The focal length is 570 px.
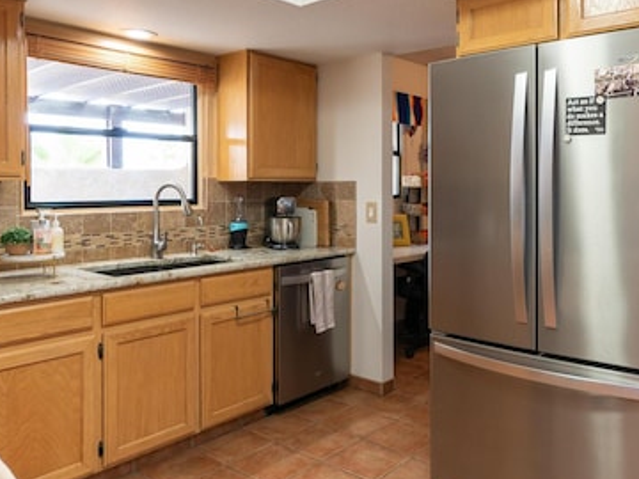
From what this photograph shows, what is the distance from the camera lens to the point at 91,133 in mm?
3184

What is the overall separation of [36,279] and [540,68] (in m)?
2.26

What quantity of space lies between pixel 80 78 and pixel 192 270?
49.1 inches

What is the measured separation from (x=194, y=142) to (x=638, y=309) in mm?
2737

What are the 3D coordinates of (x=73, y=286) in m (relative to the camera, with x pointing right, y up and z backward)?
(-1.03, -0.19, -2.46)

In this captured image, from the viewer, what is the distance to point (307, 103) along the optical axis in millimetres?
3823

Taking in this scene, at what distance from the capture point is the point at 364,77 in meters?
3.62

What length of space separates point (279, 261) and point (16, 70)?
1602 millimetres

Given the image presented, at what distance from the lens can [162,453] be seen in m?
2.91

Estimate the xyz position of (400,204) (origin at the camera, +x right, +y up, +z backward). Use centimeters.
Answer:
(75, 33, -522)

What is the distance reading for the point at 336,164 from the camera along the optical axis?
3833mm

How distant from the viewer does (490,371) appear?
2.16m

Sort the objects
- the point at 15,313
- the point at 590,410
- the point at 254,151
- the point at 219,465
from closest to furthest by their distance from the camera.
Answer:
the point at 590,410 < the point at 15,313 < the point at 219,465 < the point at 254,151

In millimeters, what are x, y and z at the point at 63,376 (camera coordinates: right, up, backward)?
(-1062, -565, -2474)

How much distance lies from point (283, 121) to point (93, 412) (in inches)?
78.4

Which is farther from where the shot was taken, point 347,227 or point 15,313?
point 347,227

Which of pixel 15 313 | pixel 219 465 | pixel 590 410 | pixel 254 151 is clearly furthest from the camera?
pixel 254 151

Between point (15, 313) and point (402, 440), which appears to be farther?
point (402, 440)

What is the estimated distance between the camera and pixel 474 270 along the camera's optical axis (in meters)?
2.17

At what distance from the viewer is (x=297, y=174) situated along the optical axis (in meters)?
3.77

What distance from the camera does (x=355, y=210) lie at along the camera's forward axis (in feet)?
12.2

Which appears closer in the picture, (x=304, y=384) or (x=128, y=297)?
(x=128, y=297)

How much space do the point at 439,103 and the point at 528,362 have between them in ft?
3.39
